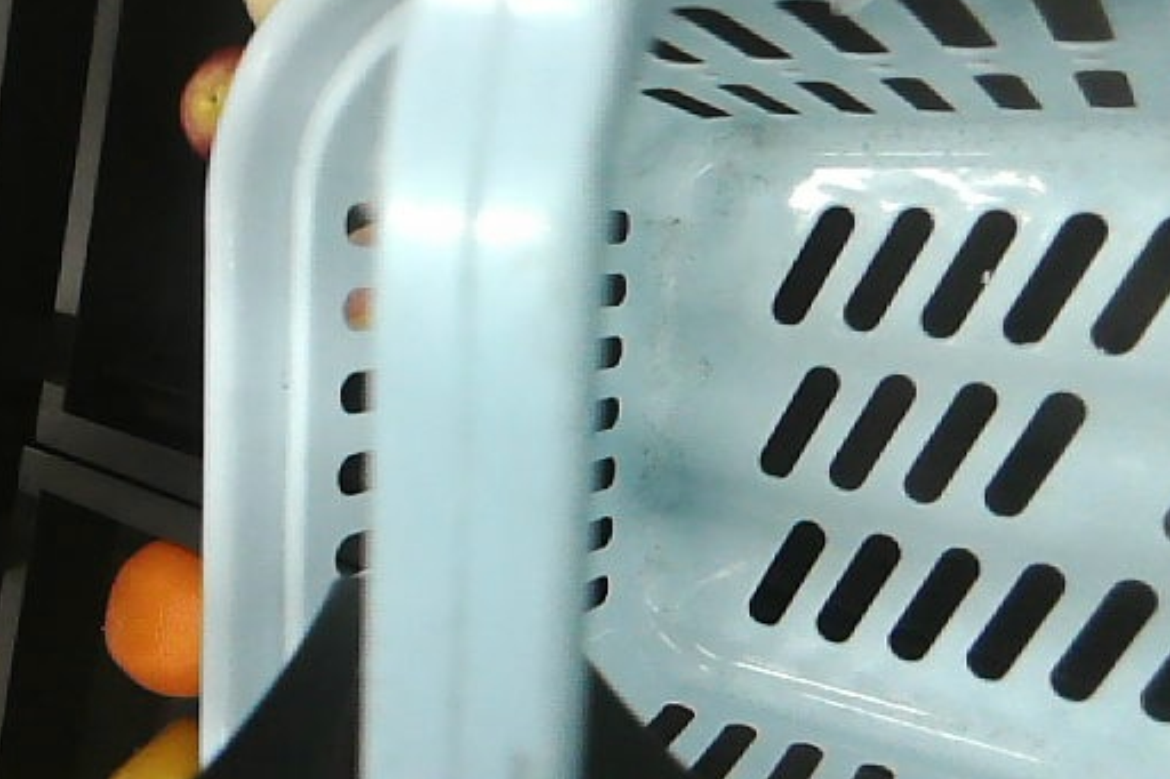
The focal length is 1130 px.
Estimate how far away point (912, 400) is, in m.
0.280
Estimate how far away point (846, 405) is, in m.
0.288
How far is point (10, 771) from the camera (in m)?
0.759
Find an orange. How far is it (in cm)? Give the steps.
Position in the image: (151, 620)
Endpoints: (153, 542), (153, 691)
Span in pixels = 691 - 542 = 149 px
Actual span ≈ 8.5 cm
Distance = focal length · actual span / span in pixels = 1130 · 8.5 / 149 = 64.5 cm
